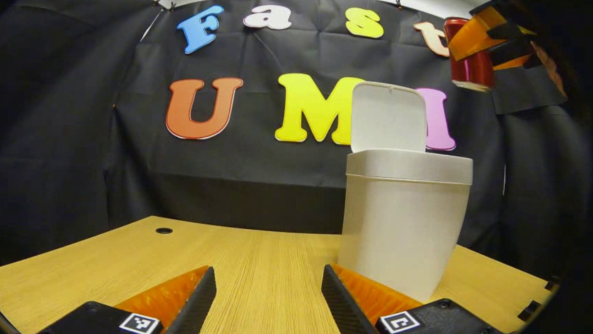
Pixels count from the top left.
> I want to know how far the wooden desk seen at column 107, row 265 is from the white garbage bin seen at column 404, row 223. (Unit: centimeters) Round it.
50cm
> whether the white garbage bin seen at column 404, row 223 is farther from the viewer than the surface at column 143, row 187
no
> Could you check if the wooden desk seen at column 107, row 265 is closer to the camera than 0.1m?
no
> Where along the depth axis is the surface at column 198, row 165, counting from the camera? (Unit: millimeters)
686mm
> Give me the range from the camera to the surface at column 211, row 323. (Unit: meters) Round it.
0.21m
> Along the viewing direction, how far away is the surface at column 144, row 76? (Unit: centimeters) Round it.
68cm
